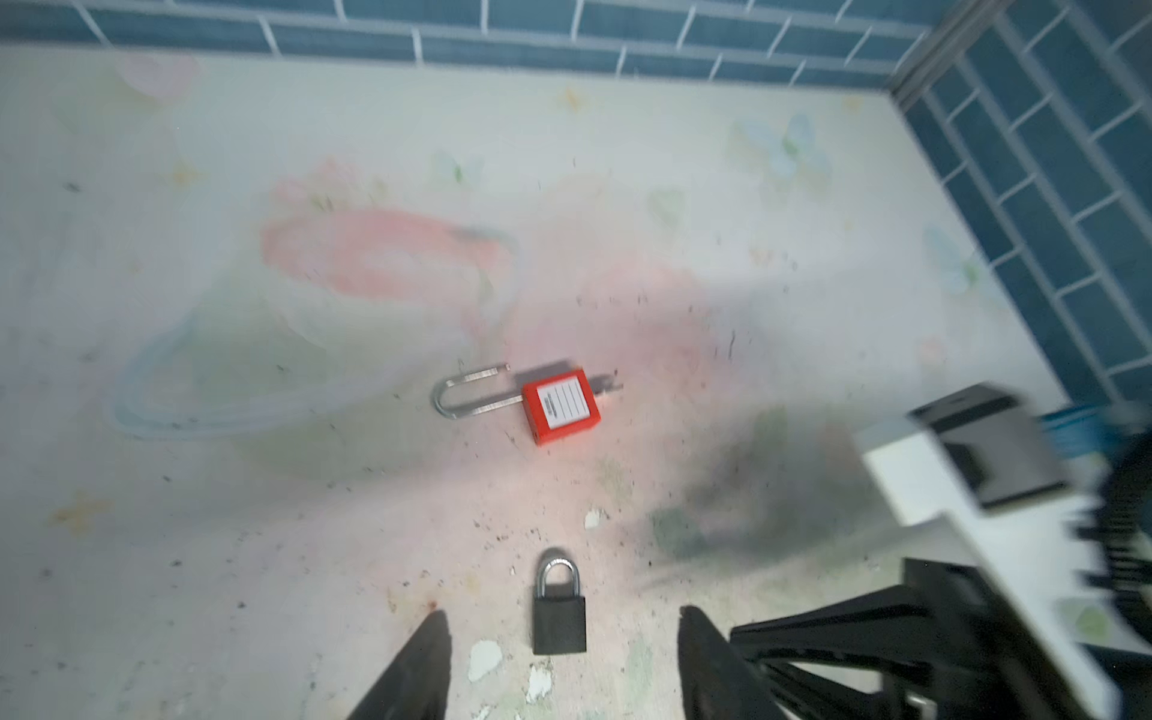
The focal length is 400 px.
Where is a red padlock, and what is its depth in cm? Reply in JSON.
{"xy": [561, 407], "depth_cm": 27.5}
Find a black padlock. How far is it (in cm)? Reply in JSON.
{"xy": [560, 614], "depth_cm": 24.2}
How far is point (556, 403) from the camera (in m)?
0.275
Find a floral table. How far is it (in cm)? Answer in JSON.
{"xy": [249, 498], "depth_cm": 23.8}
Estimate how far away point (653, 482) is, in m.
0.294
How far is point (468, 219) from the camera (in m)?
0.332
